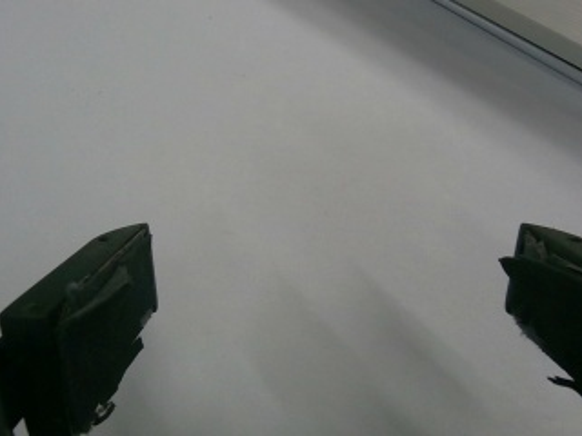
[request] Who's closer to the camera, the point at (348,318) or the point at (139,51)? Use a full sentence.
[reply] Between the point at (348,318) and the point at (139,51), the one closer to the camera is the point at (348,318).
[request] At what distance from the camera does the point at (439,396) appear? No need to be exact. Use a full sentence.
[reply] The point at (439,396) appears at a camera distance of 12 centimeters.
[request] What's the camera's distance to the point at (482,195)? No need to be exact. Use a full sentence.
[reply] Seen from the camera, the point at (482,195) lies at a depth of 16 centimeters.
[request] Checking: how far is the point at (217,173) from the point at (482,195)? No need to be exact. Use a full sentence.
[reply] A string stretched from the point at (217,173) to the point at (482,195) would measure 11 centimeters.
[request] How much distance lies between the point at (348,318) and the point at (566,120), point to point? No need to be exact. Use a full sentence.
[reply] Measured in 3D, the distance from the point at (348,318) to the point at (566,120) is 14 centimeters.
[request] Which is at less depth: the point at (297,318) or the point at (566,120)? Use a full sentence.
[reply] Comparing the point at (297,318) and the point at (566,120), the smaller distance from the camera belongs to the point at (297,318).
[request] From the camera, how far is the point at (217,173)? No need to be exact. Use a full sentence.
[reply] The image puts the point at (217,173) at a depth of 16 centimeters.
